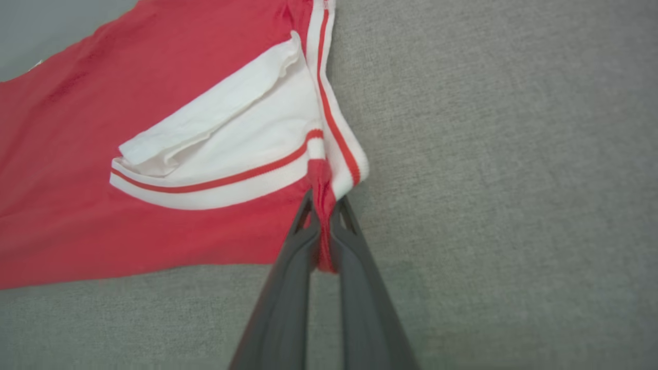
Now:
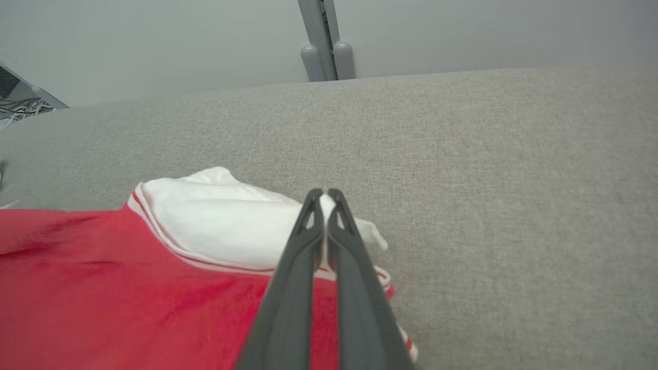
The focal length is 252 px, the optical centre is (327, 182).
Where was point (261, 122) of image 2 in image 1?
out of view
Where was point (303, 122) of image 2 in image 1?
out of view
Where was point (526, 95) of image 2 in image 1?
out of view
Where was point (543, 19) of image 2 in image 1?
out of view
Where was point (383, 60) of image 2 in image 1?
out of view
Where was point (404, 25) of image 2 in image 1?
out of view
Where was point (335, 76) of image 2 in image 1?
out of view
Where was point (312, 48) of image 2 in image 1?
out of view
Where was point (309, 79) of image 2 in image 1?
out of view
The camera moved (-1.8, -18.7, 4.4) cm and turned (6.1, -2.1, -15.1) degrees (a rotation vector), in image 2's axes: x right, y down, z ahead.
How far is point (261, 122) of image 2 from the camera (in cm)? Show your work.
Same point in image 1: out of view, so can't triangulate
Depth by eye ≈ 26.1 cm
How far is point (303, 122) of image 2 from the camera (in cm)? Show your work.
Same point in image 1: out of view, so can't triangulate
Depth by eye ≈ 24.8 cm
